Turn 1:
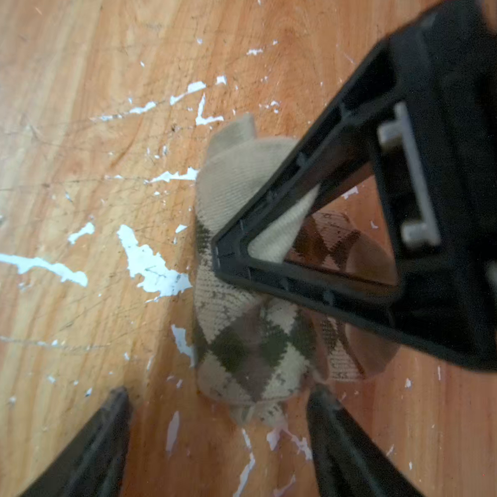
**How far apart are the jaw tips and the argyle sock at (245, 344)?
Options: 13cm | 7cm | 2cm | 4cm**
2cm

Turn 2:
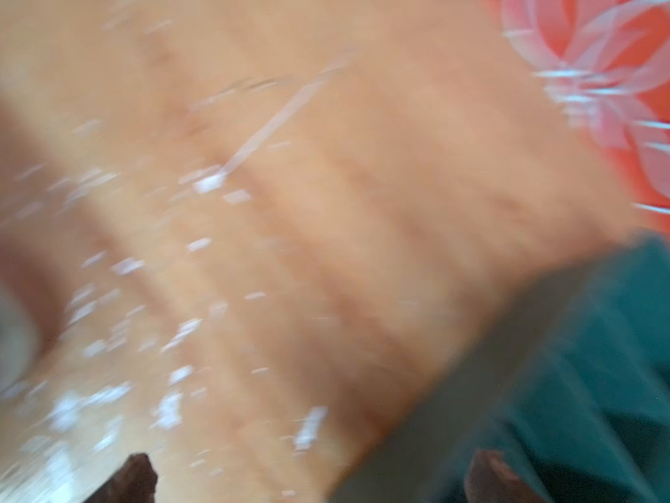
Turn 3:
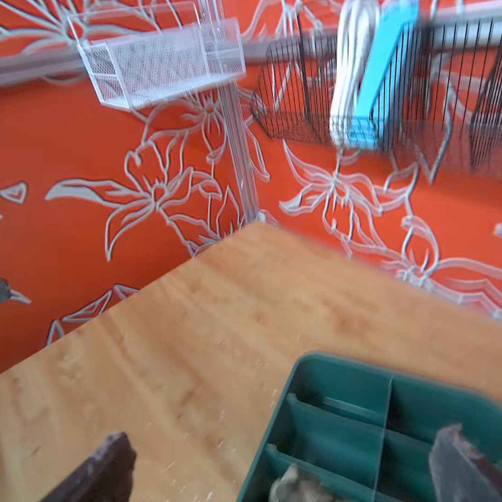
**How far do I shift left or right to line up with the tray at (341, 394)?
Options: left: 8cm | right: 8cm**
right: 8cm

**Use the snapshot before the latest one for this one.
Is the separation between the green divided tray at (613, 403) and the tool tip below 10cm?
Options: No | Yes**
No

